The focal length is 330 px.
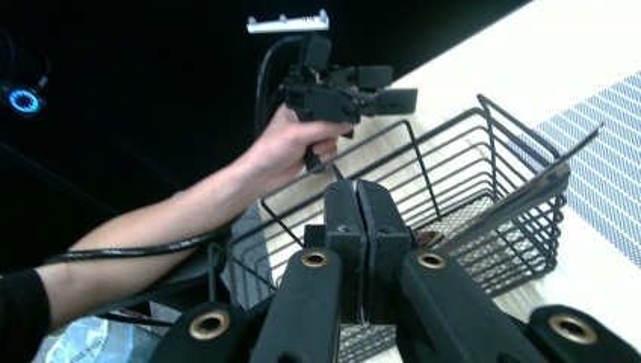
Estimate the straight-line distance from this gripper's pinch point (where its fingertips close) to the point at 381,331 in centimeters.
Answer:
19.1

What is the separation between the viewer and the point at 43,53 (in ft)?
2.966

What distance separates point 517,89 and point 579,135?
0.091 metres

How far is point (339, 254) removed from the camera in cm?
7.9

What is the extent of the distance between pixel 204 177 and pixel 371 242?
1373 millimetres

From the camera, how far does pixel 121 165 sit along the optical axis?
117.2 centimetres

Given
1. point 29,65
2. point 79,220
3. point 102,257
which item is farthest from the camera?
point 79,220

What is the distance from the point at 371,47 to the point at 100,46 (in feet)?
2.684

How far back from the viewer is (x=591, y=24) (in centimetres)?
38.5

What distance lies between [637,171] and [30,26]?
1236 mm

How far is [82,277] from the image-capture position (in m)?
0.352

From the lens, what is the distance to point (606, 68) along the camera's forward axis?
0.341 m

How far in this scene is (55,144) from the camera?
986mm

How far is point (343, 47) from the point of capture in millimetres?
1082

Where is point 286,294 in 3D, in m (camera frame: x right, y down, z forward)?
(-0.006, 0.021, 0.061)

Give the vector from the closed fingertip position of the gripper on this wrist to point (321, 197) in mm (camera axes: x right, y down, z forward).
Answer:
(-8, 5, 125)

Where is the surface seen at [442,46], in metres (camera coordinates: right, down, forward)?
(0.442, -0.489, 1.184)

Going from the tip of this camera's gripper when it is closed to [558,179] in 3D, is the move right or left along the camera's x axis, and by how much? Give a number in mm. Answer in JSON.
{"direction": "right", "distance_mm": 109}

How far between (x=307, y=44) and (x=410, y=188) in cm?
18.2

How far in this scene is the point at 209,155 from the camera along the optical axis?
1.288 m

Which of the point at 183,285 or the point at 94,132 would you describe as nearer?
the point at 183,285

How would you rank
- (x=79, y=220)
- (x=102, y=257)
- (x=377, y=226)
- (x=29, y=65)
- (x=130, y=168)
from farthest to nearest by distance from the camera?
(x=130, y=168), (x=79, y=220), (x=29, y=65), (x=102, y=257), (x=377, y=226)

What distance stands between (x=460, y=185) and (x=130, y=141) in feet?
3.870

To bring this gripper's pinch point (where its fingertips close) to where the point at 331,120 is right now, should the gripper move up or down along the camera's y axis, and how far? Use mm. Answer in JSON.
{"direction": "up", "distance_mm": 66}

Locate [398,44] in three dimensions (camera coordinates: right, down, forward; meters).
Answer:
(0.269, -0.470, 1.128)

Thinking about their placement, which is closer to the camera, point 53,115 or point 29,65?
point 29,65
